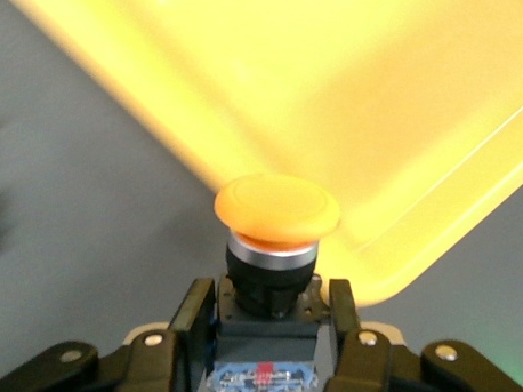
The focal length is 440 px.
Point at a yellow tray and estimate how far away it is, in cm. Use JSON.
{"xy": [397, 42], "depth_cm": 26.0}
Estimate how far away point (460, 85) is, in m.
0.28
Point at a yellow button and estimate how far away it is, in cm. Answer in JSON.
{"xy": [283, 212], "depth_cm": 13.2}
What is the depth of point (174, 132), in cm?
21.3
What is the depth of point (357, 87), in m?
0.26
